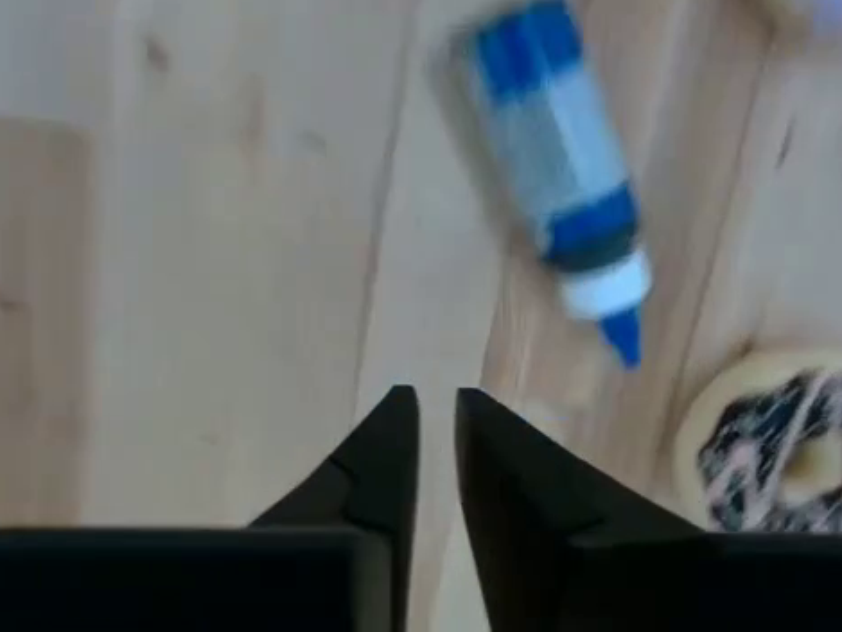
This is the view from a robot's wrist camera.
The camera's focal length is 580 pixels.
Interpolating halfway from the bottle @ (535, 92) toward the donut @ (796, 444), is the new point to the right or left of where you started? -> right
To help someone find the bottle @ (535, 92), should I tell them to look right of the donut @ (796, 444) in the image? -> no
